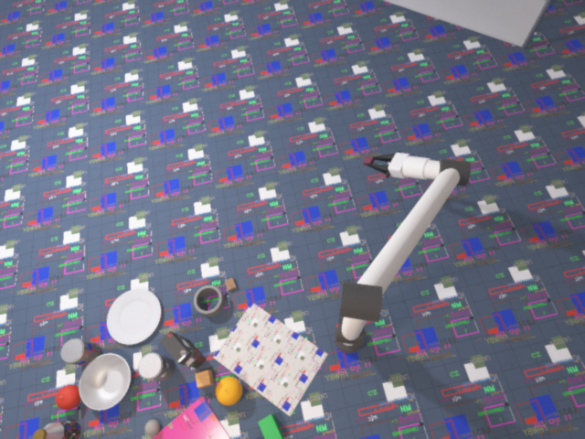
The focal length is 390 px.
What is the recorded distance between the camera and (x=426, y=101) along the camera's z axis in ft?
5.273

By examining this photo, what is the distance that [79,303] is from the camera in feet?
4.483

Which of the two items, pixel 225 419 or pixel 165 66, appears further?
pixel 165 66

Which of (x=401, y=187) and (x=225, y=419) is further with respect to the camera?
(x=401, y=187)

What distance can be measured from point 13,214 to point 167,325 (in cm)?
81.1

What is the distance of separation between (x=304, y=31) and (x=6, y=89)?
1.421 metres

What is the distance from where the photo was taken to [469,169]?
3.402ft

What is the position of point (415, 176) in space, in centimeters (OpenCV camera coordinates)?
(35.5, -12.3, 113.5)

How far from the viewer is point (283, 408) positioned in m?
1.174

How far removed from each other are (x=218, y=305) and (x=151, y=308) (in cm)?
24.7

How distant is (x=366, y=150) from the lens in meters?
1.532

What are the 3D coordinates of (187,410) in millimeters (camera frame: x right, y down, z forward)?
(-315, 574, 1185)

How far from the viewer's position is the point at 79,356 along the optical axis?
1180 mm

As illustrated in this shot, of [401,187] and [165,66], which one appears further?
[165,66]

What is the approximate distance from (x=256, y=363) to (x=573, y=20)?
6.408 ft

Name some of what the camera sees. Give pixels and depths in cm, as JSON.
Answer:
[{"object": "plate", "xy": [133, 316], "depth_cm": 132.6}, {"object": "bowl", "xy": [104, 381], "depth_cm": 124.5}, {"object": "cube", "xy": [204, 379], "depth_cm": 118.9}, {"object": "can", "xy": [156, 367], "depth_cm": 114.8}]

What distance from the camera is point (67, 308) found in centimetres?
136.2

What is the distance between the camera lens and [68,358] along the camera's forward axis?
3.873 ft
